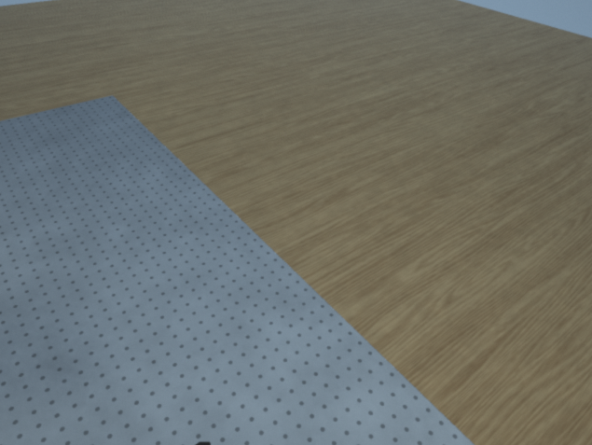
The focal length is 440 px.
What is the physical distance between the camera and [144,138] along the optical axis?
0.83 metres

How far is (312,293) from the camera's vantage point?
55.6cm

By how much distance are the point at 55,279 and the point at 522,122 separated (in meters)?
2.50

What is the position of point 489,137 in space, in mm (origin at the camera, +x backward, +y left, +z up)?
(-2277, -998, 437)

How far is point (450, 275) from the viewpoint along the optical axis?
1.51 m

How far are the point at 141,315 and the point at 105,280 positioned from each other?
79 millimetres

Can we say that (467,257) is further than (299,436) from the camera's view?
Yes

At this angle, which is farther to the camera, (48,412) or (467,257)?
(467,257)

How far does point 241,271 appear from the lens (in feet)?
1.90

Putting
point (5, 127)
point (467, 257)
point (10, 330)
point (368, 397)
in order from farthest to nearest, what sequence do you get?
1. point (467, 257)
2. point (5, 127)
3. point (10, 330)
4. point (368, 397)

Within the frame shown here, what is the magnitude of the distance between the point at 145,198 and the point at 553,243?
60.90 inches

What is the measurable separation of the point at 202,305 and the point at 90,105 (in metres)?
0.60

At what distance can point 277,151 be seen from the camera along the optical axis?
207.4cm

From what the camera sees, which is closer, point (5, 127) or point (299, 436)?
point (299, 436)

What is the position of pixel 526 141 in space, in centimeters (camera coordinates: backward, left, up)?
(-226.4, -117.8, 41.5)

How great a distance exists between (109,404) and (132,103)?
2234mm

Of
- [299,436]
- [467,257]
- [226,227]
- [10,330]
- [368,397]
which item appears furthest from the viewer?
[467,257]

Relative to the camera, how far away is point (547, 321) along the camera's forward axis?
137.5 cm

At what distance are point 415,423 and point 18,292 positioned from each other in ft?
1.57

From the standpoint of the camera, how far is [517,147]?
220.8 centimetres

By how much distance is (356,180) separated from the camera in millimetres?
1921

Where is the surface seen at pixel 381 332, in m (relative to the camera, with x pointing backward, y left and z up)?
(-1.314, -0.255, -0.327)

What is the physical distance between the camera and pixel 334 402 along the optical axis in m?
0.45
